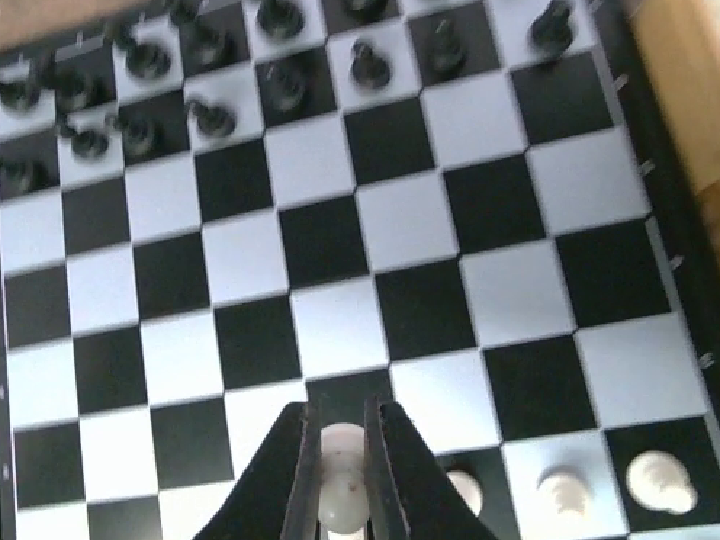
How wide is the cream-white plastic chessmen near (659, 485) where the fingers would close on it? roughly 2.1cm
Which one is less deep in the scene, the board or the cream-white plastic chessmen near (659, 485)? the cream-white plastic chessmen
